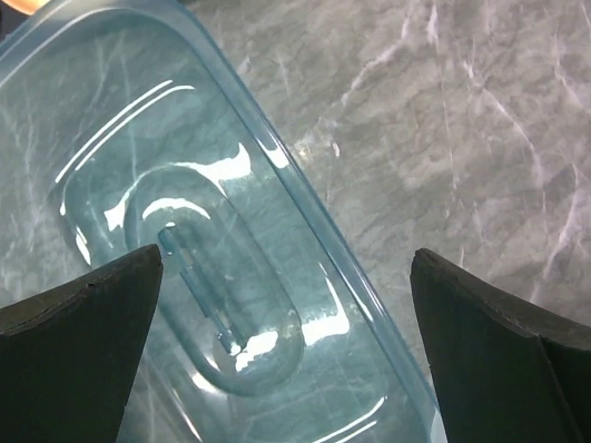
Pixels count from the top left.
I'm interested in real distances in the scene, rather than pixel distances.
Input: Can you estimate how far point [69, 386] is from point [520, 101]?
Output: 25.4 cm
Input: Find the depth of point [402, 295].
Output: 28.4 cm
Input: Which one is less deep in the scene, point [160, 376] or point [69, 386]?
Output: point [69, 386]
